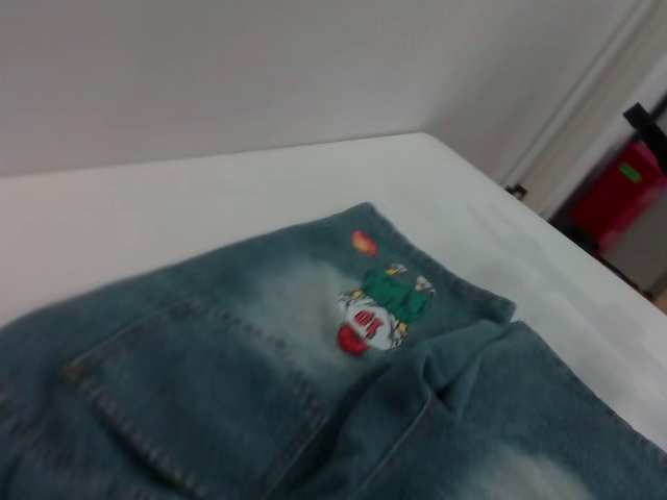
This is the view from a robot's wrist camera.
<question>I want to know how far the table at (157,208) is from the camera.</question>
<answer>48.1 cm</answer>
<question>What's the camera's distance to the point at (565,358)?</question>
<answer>59.9 cm</answer>
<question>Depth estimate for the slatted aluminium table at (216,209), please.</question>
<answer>I can't see the slatted aluminium table here.</answer>
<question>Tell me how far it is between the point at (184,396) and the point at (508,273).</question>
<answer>42.9 cm</answer>
